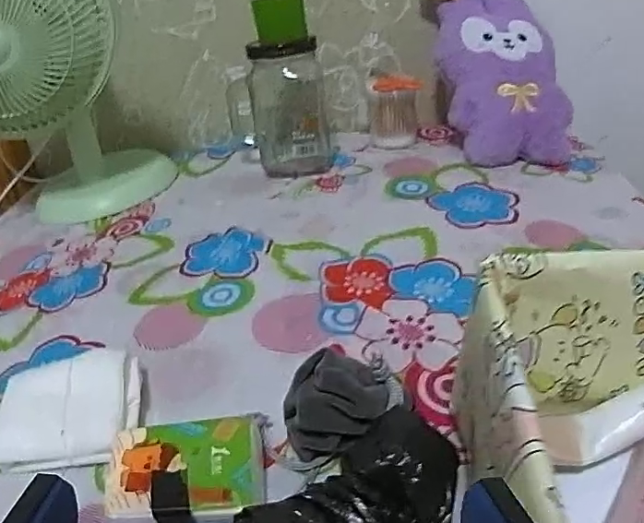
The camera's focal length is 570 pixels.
Q1. distance from the point at [409, 154] to the point at [553, 192], in millimetres? Roughly is fine. Just the number.
A1. 168

Q2. Check if the point at [409, 154] is closer to camera than the point at [553, 192]. True or false?
A2. false

Q3. dist the point at [363, 384] to the point at [430, 110], in millimetres? Roughly is fine. Just the number.
A3. 518

Q4. Tell me the distance from the viewpoint to the point at [525, 440]. [millimetres] Roughly is fine. Just the number.
A4. 144

Q5. In this photo, does the point at [430, 110] lie less than 1000 mm from the point the shot was taken from? True or false?
A5. true

Q6. For this image, determine the depth of the point at [139, 152]. [millimetres] Roughly is fine. Just the number.
A6. 671

Q7. The point at [396, 47] is how far from the camera, in millimetres? Roughly is fine. Just the number.
A7. 656

Q8. How far would I have to move to get from the point at [396, 47] to the point at [525, 440] in a straight line, in millimetres? Roughly is fine. Just the number.
A8. 600

